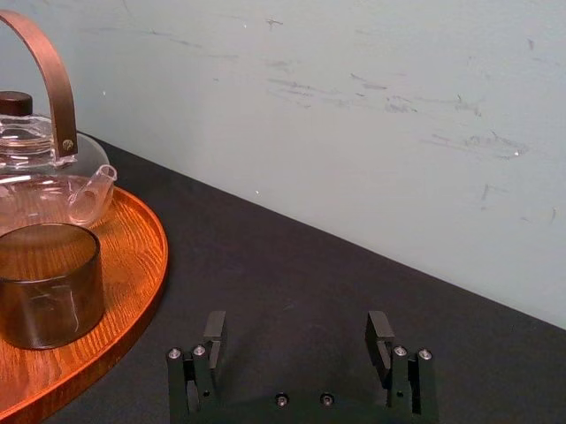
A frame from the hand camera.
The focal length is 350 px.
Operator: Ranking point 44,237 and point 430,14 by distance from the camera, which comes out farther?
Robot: Point 430,14.
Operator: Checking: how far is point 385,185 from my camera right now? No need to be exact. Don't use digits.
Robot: Thirty-nine centimetres.
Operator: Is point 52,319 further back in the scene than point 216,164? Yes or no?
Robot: No.
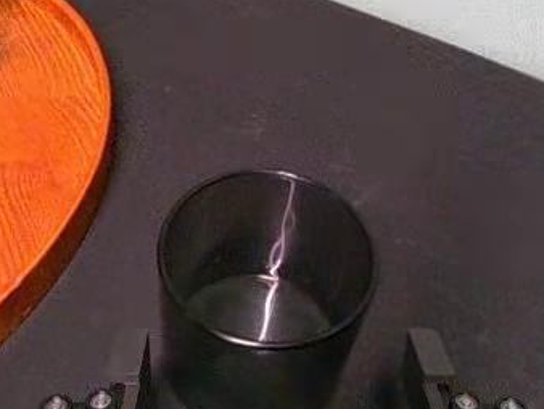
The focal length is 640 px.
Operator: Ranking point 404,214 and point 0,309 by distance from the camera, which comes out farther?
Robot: Point 404,214.
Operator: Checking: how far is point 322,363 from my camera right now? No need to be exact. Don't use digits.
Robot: Nineteen centimetres.
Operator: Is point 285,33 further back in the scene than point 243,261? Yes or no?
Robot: Yes.
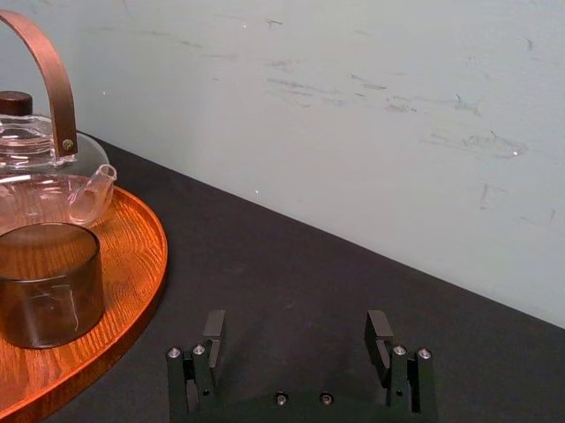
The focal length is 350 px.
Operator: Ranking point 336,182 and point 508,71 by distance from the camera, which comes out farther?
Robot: Point 336,182.
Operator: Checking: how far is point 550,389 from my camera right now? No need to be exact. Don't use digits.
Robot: Twenty-eight centimetres.
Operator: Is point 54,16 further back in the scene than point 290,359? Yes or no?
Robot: Yes.
